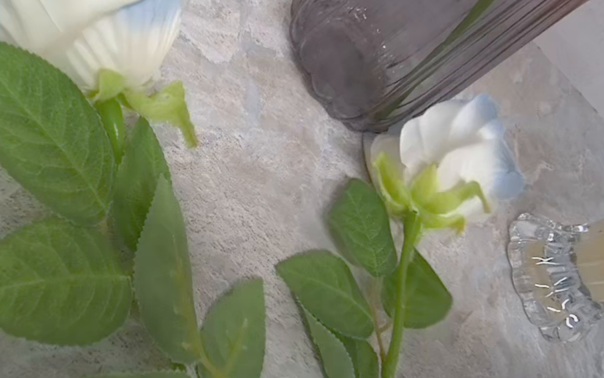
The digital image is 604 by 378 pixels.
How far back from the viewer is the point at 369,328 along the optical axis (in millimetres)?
214

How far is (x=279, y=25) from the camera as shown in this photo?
0.258 meters

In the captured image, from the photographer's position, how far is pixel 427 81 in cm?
24.7

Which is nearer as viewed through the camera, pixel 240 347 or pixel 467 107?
pixel 240 347

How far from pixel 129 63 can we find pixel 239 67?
9.7 cm

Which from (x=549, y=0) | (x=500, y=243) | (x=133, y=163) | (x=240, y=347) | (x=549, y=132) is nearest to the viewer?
(x=133, y=163)

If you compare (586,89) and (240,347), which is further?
(586,89)

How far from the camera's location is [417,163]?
0.237 m

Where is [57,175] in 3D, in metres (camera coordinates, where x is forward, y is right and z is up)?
(0.114, -0.068, 0.004)

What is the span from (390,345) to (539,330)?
175 mm

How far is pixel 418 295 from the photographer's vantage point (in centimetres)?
23.6

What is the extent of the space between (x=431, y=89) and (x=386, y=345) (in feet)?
0.403

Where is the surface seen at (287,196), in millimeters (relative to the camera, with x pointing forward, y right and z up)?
(222, -9, -4)

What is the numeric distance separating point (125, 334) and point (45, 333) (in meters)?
0.048

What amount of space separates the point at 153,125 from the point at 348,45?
0.370 ft

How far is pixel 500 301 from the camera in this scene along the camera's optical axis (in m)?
0.327

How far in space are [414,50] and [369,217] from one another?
0.079 metres

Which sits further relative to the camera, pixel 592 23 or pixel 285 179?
pixel 592 23

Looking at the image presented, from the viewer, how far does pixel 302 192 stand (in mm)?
230

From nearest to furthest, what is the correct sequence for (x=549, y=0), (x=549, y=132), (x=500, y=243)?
(x=549, y=0) < (x=500, y=243) < (x=549, y=132)

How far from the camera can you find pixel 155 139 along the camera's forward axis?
16.7 cm

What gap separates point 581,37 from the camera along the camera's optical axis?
1.838 ft

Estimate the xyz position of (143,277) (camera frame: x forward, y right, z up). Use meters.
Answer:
(0.137, -0.051, -0.027)
